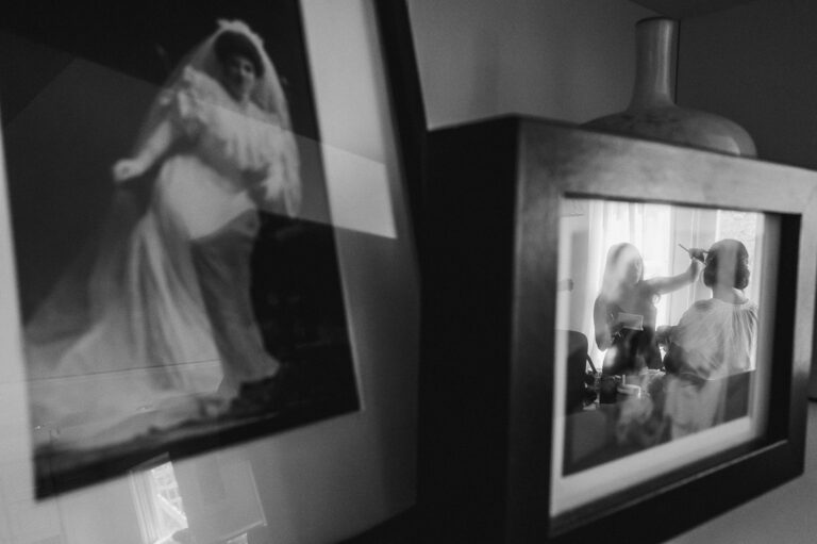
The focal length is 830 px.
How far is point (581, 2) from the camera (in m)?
0.817
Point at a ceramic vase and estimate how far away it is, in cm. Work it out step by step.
Pixel: (662, 102)
Endpoints: (636, 23), (743, 155)
Span in the image = √((743 − 636)² + (155 − 23)²) = 170 px
Physical span ≈ 15.0 cm
Depth = focal length × physical span ÷ span in the image = 830 × 15.0 ÷ 170 = 73.2 cm
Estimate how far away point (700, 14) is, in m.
0.949
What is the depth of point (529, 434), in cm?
53.8
